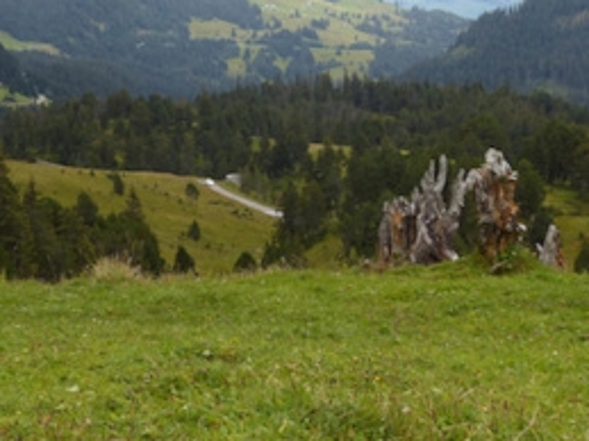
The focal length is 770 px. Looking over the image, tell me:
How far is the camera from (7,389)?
11166 millimetres

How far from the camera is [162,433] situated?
8877 mm

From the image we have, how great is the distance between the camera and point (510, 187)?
97.6 ft

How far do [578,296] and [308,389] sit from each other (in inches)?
574

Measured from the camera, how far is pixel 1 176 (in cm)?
7427

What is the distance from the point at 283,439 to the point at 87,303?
1340cm

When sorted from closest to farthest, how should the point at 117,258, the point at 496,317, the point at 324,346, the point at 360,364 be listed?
the point at 360,364 → the point at 324,346 → the point at 496,317 → the point at 117,258

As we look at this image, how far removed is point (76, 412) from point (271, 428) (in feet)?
8.66

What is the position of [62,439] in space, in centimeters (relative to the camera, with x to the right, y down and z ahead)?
(-265, 252, 846)

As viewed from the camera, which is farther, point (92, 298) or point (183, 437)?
point (92, 298)

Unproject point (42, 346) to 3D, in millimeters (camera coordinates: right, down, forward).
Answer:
(-5098, 2577, 14916)

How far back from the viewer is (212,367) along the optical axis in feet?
40.7

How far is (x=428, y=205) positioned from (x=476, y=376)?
62.1 ft

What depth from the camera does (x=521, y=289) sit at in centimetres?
2368

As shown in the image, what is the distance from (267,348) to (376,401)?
4.77 meters

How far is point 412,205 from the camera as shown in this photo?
32.6 m

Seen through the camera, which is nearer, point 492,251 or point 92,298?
point 92,298

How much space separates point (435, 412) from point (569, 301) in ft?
44.7

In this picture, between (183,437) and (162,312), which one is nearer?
(183,437)

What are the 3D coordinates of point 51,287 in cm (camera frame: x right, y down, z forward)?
(-765, 214, 2325)

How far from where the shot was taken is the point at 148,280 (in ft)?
79.5

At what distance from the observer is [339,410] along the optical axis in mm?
9558

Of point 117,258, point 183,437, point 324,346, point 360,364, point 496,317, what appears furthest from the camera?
point 117,258
